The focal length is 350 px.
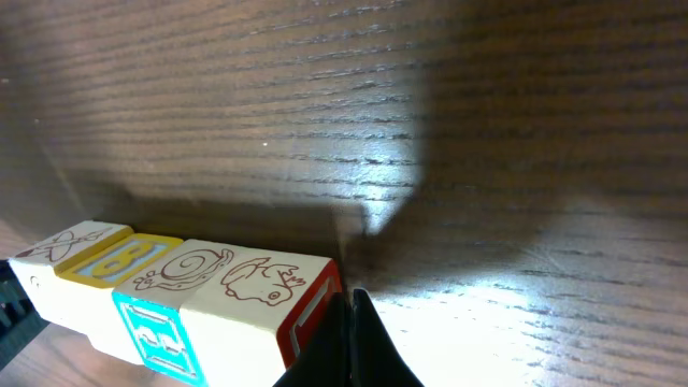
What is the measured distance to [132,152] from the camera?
11.7cm

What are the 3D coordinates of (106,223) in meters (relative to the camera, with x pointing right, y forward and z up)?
(-0.093, 0.137, -0.012)

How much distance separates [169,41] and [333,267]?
76 millimetres

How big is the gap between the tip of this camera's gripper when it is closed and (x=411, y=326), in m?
0.021

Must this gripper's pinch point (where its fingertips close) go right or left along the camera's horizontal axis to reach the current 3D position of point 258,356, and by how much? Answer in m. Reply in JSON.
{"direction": "left", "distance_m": 0.019}

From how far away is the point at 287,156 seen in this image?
0.093m

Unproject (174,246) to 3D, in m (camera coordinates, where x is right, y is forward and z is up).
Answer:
(-0.057, 0.120, -0.019)

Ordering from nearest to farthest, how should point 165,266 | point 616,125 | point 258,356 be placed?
point 616,125, point 258,356, point 165,266

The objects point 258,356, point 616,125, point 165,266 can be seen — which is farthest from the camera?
point 165,266

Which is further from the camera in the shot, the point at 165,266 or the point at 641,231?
the point at 165,266

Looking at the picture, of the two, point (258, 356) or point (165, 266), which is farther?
point (165, 266)

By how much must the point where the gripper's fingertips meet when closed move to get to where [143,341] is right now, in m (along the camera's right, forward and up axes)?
(-0.059, 0.008, -0.010)

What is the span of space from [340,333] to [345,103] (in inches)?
1.98

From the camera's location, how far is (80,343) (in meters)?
0.211

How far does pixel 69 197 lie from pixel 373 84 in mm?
142

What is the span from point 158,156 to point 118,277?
0.039 m

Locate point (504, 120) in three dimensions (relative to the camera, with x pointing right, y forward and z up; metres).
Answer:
(0.032, 0.069, 0.014)

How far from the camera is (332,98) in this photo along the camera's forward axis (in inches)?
3.16

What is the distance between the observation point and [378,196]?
8.7cm

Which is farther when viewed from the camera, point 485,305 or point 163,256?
point 163,256

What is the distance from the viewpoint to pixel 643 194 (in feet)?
0.210

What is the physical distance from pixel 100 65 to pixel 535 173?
12.4 centimetres

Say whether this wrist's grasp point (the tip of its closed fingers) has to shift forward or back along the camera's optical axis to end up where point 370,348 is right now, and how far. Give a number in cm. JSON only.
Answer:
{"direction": "back", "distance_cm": 3.2}

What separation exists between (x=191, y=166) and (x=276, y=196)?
0.031 meters

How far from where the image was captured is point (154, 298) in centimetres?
9.4

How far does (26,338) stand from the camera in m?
0.138

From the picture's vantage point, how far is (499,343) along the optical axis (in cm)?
9.0
